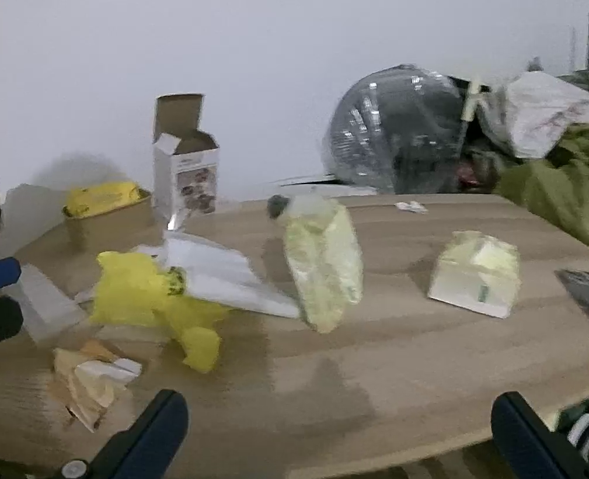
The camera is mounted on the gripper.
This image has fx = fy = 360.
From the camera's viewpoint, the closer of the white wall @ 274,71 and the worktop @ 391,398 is the worktop.
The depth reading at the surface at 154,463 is 8 centimetres.
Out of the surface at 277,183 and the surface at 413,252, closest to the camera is the surface at 413,252.
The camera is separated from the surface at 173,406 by 9 centimetres.
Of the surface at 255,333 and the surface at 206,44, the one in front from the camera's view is the surface at 255,333.
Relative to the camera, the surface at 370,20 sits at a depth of 93 centimetres.
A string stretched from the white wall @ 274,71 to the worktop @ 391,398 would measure 91 centimetres.
